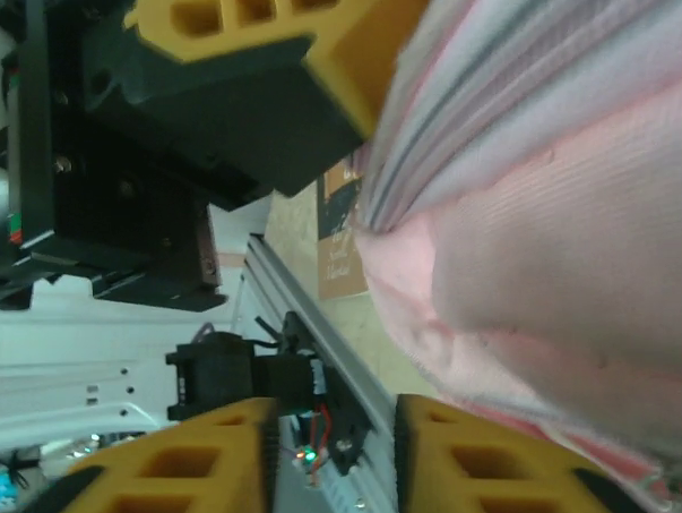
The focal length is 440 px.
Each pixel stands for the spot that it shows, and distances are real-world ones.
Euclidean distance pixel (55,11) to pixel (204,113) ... 4.2 cm.
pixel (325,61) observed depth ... 7.6 cm.
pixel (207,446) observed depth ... 7.1 cm.
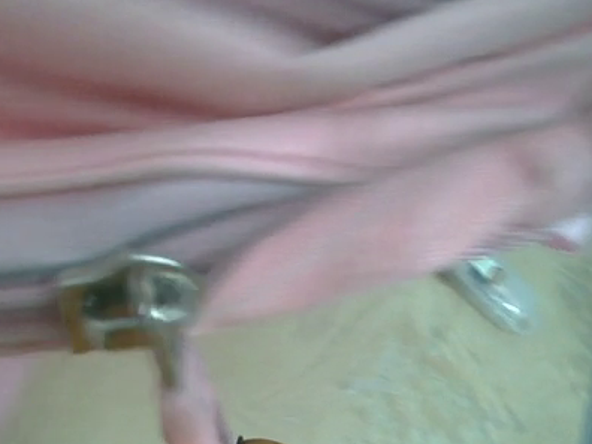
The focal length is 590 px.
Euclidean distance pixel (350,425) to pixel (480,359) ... 12.3 cm.
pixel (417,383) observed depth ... 31.8 cm.
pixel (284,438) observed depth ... 24.8 cm.
